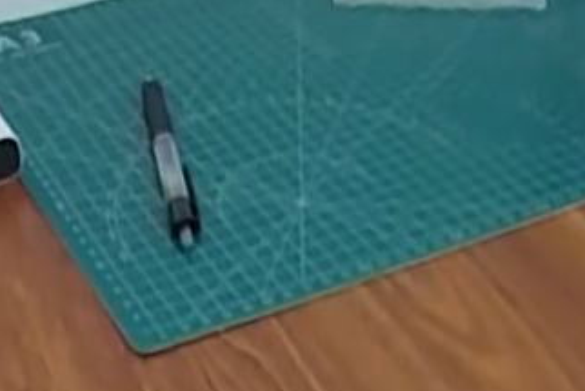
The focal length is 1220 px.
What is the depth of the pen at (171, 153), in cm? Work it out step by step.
Edges: (149, 79), (191, 248)
True size across the view ≈ 8.9 cm
Size in pixels = √((191 - 149)² + (248 - 79)²) = 174 px
Distance from the camera = focal length × true size / size in pixels = 1220 × 8.9 / 174 = 62.4 cm
